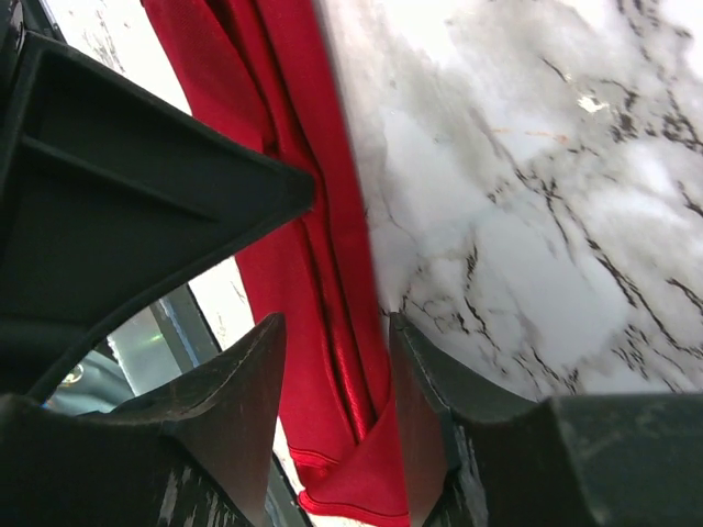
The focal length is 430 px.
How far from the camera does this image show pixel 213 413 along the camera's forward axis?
73 millimetres

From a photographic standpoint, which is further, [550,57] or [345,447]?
[345,447]

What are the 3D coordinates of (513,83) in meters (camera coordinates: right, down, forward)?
(0.035, -0.040, 0.093)

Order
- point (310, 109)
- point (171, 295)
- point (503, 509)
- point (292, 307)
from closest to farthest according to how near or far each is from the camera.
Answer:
point (503, 509)
point (310, 109)
point (292, 307)
point (171, 295)

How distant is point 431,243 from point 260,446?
72 millimetres

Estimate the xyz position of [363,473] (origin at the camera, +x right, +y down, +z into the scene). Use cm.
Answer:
(0.3, 8.6, 17.7)

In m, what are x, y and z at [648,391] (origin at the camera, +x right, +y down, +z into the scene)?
(0.066, 0.028, 0.096)

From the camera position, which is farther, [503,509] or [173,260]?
[173,260]

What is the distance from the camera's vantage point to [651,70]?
0.246 feet

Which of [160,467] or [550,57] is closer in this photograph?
[160,467]

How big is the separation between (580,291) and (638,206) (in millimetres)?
23

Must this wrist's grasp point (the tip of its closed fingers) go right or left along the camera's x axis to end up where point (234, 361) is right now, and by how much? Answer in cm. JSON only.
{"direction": "left", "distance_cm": 2.1}

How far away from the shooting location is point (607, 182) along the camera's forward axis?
8.7 centimetres

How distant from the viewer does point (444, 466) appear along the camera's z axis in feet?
0.20

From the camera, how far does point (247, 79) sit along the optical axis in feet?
0.45

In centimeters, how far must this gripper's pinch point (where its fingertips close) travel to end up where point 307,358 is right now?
3.6

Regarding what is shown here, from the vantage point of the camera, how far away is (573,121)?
8.7cm

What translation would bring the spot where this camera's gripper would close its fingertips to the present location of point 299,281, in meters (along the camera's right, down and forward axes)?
(-0.015, -0.014, 0.012)

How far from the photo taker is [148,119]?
11.1 centimetres

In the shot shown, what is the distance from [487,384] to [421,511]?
29 millimetres

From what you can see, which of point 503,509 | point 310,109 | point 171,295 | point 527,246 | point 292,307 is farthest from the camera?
point 171,295

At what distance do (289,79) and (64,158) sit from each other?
2.69 inches

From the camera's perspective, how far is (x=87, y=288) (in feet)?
0.32

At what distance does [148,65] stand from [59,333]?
19.6cm

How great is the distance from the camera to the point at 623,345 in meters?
0.10

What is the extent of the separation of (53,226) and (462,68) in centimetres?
10.1

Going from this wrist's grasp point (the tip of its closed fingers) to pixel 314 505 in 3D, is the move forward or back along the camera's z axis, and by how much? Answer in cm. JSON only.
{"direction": "forward", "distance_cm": 6.0}
